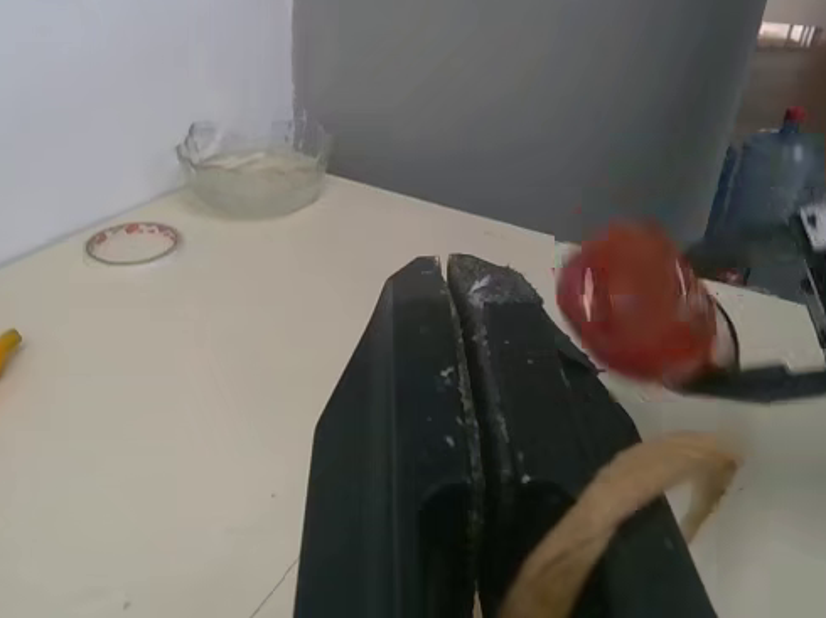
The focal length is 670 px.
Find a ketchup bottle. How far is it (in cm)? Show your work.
Pixel: (634, 298)
Edge pixels: (593, 240), (687, 381)
Apparent span = √((687 - 593)² + (381 - 240)²) = 169 px
Actual span ≈ 7.4 cm
Distance = focal length × actual span / apparent span = 670 × 7.4 / 169 = 29.3 cm
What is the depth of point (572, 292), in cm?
30.1
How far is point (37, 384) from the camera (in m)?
0.453
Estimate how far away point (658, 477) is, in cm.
6.3
